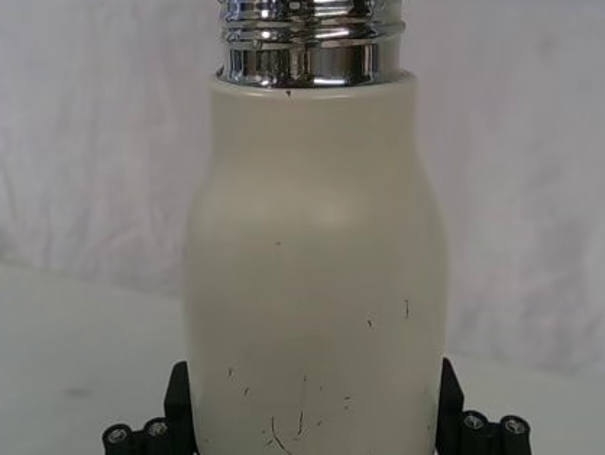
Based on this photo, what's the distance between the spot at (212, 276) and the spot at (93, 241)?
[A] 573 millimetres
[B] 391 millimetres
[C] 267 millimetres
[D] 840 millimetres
[A] 573 millimetres
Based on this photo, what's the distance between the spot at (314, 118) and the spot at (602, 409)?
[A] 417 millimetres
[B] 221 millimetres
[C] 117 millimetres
[A] 417 millimetres
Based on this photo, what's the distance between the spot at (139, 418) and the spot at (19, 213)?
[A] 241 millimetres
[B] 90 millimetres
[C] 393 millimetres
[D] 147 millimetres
[C] 393 millimetres
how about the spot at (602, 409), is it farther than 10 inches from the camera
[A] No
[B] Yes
[B] Yes
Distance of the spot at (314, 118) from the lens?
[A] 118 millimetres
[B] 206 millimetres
[A] 118 millimetres
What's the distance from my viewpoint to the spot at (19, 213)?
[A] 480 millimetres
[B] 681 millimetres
[B] 681 millimetres
